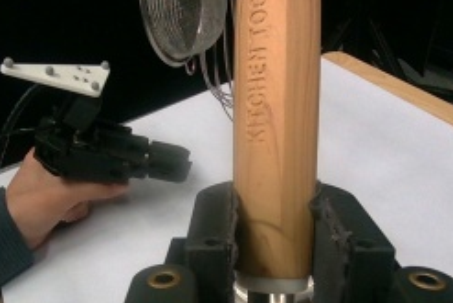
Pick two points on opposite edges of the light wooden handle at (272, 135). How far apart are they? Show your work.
Actual size ≈ 2.0 cm
Edge pixels: (236, 135), (316, 136)
Size in pixels = sqrt((316 - 236)^2 + (136 - 135)^2) = 80 px
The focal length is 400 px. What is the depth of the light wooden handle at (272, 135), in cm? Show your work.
Distance = focal length * actual size / size in pixels = 400 * 2.0 / 80 = 10.0 cm
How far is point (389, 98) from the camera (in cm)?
50.6
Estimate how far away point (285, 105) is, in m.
0.095
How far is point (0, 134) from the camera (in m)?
0.362
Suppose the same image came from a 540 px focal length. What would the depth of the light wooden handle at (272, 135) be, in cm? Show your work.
Distance = focal length * actual size / size in pixels = 540 * 2.0 / 80 = 13.5 cm
